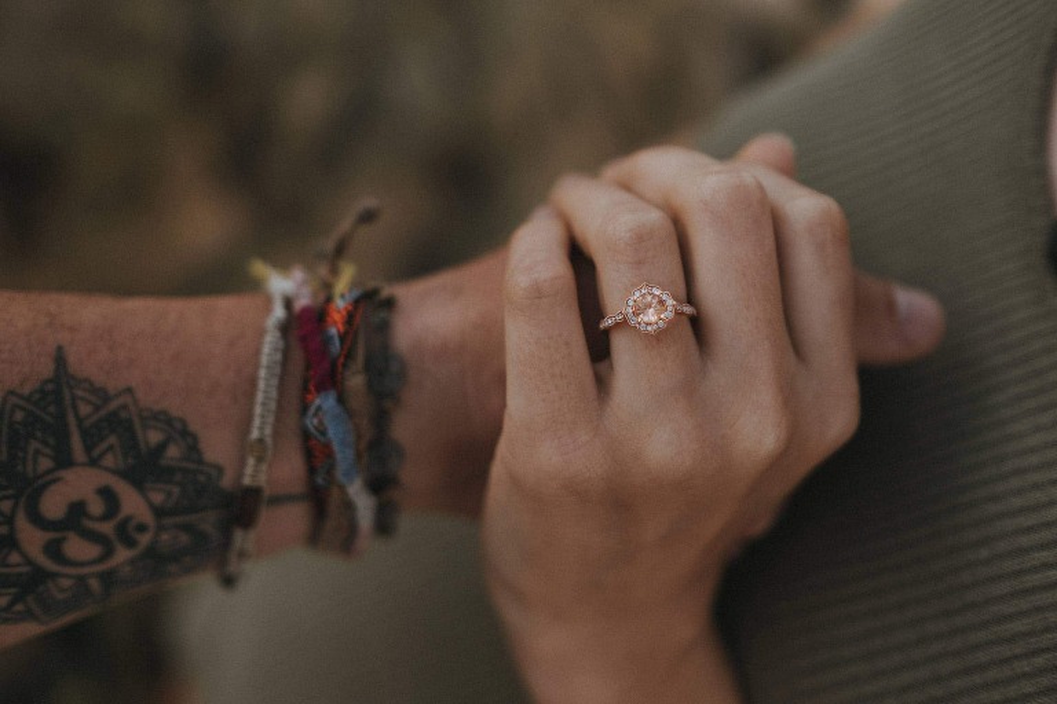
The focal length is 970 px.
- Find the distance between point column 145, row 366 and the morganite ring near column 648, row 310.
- Looks like 11.3 cm.
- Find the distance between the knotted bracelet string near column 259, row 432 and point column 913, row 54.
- Looks like 19.3 cm.
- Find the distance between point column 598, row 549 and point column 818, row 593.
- Looks like 6.0 cm.
